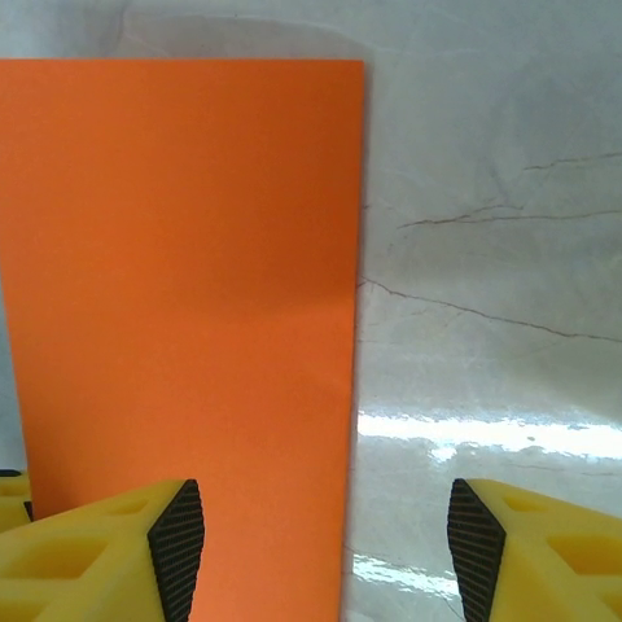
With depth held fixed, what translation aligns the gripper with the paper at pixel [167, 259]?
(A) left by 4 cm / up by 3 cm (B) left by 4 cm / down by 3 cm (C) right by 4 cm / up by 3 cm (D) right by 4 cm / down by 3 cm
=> A
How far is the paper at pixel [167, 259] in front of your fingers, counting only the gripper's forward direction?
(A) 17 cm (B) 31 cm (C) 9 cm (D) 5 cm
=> D
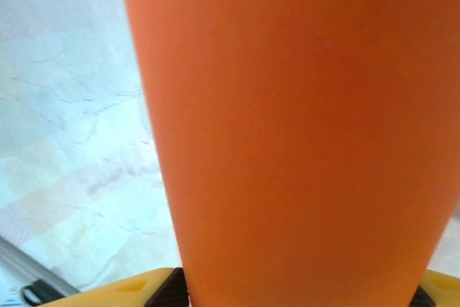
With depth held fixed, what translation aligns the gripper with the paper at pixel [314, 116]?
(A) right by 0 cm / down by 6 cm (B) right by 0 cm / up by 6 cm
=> B
